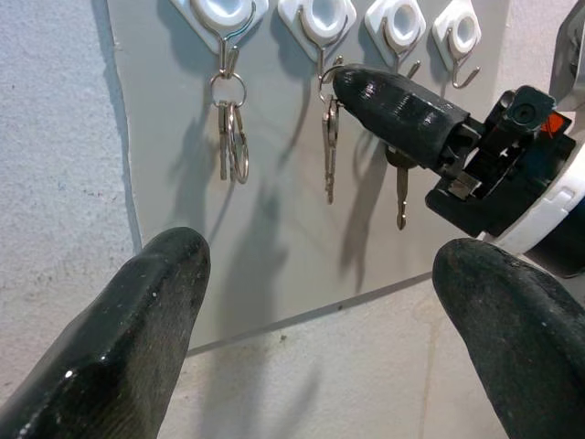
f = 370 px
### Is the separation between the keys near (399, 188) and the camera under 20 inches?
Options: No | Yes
Yes

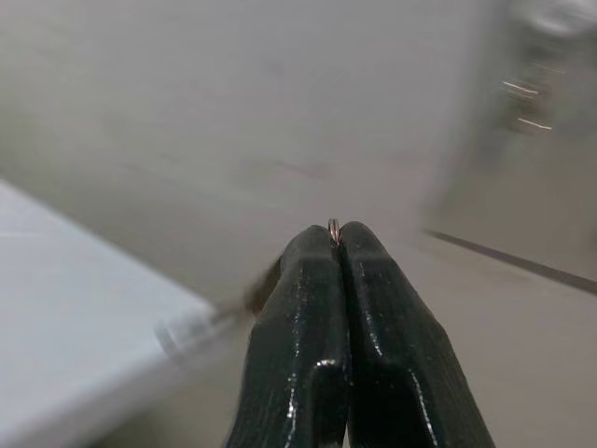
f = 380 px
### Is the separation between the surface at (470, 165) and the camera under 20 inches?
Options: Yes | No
Yes

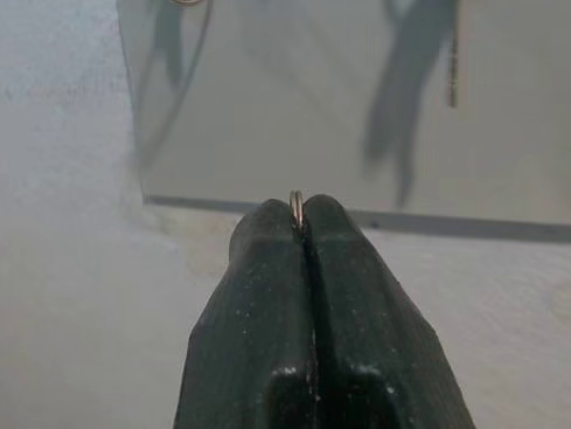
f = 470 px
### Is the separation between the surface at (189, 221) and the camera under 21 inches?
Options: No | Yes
Yes

